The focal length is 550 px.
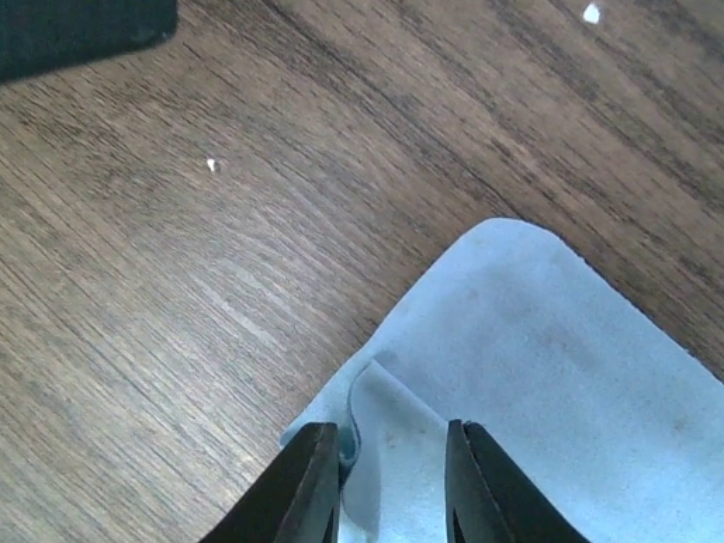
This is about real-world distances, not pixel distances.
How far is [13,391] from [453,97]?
10.9 cm

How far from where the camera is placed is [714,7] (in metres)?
0.087

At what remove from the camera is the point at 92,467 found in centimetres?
11.9

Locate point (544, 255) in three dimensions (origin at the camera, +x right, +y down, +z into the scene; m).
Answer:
(0.033, -0.003, 0.097)

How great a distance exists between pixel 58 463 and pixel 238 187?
0.073m

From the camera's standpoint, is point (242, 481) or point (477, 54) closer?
point (477, 54)

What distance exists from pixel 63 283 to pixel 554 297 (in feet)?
0.317

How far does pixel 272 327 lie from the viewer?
4.25 inches

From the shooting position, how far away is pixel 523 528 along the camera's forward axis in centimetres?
6.1

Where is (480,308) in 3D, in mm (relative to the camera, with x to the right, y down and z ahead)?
(22, 7, 101)

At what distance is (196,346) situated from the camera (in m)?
0.111

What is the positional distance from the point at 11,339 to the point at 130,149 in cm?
4.9

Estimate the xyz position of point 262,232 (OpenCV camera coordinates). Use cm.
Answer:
(-1.9, -0.7, 10.5)

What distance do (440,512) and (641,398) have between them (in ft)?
0.142

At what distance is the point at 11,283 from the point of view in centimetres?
11.5

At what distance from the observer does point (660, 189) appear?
0.093m

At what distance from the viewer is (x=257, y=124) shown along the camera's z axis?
101 millimetres

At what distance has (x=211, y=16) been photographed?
3.91 inches

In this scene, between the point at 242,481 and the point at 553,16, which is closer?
the point at 553,16

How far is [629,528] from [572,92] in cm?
8.2
